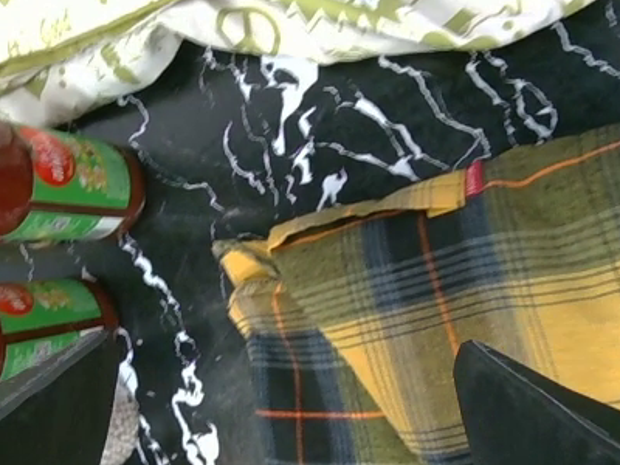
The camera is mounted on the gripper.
Question: gripper to the plaid cloth at (557, 253): go left or go right?
Answer: Right

Question: What is the projected distance from the fingertips to the plaid cloth at (557, 253) along the approach direction? Give it in meters.
Answer: 0.058 m

